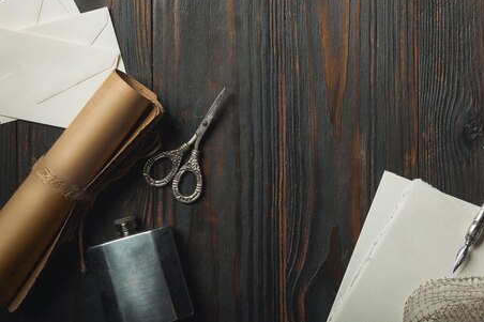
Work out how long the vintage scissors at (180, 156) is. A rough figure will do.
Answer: 10 cm
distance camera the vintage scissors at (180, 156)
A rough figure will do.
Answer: 79 cm
